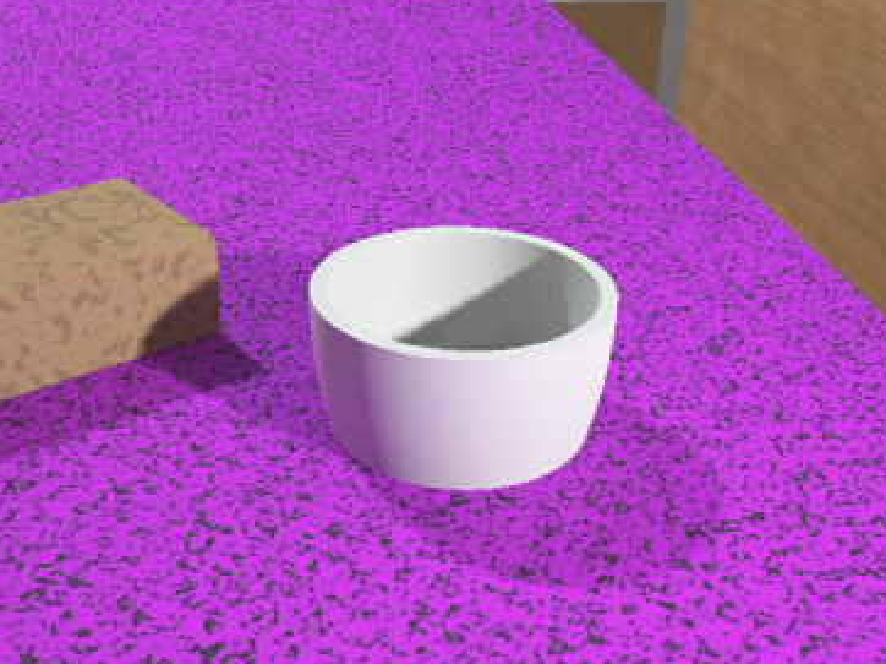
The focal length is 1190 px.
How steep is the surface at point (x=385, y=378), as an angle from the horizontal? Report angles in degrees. roughly 88°
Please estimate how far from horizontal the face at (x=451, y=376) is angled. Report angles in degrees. roughly 89°
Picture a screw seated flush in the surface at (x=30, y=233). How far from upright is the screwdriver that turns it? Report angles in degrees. roughly 0°
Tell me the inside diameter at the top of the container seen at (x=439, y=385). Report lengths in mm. roughly 76 millimeters
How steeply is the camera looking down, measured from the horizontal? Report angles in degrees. roughly 28°
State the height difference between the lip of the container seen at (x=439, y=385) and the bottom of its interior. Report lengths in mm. roughly 36 millimeters
